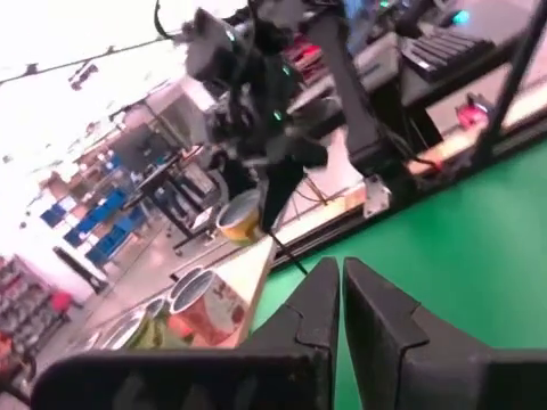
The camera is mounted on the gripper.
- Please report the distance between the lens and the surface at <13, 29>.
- The depth is 3449mm.
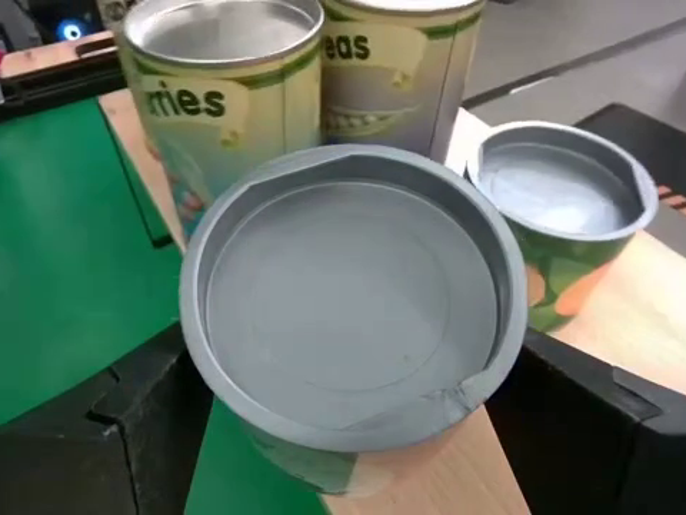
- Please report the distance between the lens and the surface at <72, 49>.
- The depth is 636mm.
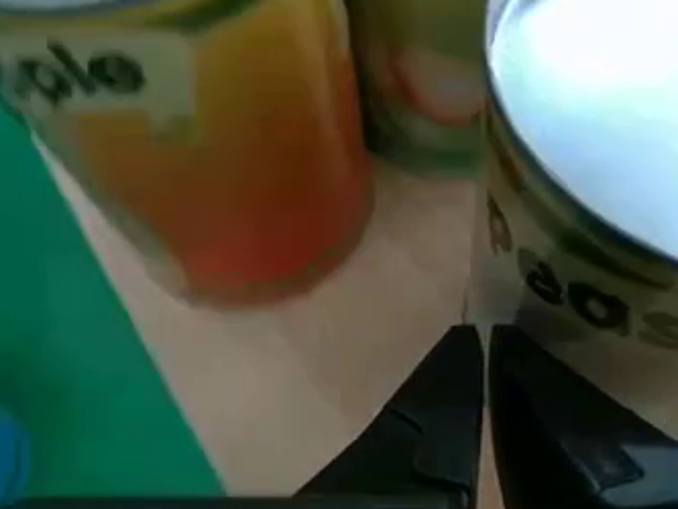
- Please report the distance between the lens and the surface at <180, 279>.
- The depth is 172mm.
